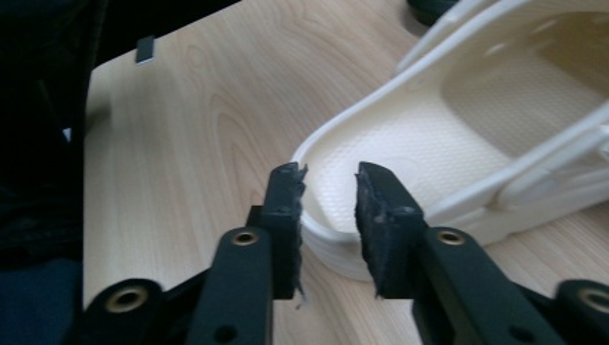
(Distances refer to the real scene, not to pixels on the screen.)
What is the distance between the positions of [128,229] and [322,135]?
15.6cm

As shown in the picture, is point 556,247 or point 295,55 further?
point 295,55

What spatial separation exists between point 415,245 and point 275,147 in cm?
17.1

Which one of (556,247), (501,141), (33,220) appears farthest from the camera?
(33,220)

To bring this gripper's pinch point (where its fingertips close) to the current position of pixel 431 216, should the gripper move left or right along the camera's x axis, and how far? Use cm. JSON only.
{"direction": "right", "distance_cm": 3.6}

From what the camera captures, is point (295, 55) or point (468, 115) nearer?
point (468, 115)

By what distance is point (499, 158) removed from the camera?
6.89 inches

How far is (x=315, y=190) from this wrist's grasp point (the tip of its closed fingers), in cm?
6.0

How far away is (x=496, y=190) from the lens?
103 mm

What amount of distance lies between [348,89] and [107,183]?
21.0cm

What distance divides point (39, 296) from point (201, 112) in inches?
6.84

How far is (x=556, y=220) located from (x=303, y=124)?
0.546 ft

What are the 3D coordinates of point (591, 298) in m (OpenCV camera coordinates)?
(0.052, 0.023, 0.056)

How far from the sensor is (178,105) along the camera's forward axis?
28.6 centimetres

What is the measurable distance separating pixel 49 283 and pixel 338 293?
0.20m

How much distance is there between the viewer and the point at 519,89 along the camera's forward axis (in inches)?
7.28

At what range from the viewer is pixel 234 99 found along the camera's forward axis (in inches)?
10.79

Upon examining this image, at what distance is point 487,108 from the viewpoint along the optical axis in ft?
0.60

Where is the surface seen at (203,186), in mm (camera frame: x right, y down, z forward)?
(-74, 10, 229)

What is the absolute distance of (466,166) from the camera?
0.566ft

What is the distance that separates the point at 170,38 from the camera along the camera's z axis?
0.36 metres

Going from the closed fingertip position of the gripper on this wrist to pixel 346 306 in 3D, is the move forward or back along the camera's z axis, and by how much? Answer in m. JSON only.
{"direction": "forward", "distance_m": 0.051}

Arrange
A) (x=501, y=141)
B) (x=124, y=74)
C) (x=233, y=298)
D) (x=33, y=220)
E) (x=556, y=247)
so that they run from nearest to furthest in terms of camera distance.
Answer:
(x=233, y=298) < (x=556, y=247) < (x=501, y=141) < (x=33, y=220) < (x=124, y=74)

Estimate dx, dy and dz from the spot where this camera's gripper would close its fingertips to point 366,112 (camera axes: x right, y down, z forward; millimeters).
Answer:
(27, -41, 67)

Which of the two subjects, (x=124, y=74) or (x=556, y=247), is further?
(x=124, y=74)

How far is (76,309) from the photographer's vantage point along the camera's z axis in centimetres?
20.1

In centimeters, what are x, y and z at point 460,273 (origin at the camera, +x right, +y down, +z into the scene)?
(3.0, 1.9, 5.9)
